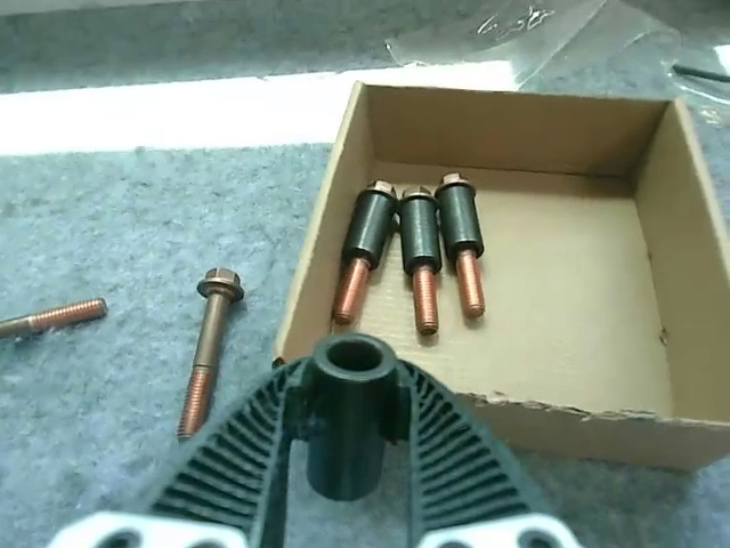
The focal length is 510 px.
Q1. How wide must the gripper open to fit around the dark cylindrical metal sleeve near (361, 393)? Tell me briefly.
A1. I'd put it at 15 mm.

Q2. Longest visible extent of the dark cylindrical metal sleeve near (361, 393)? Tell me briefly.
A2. Looks like 39 mm.

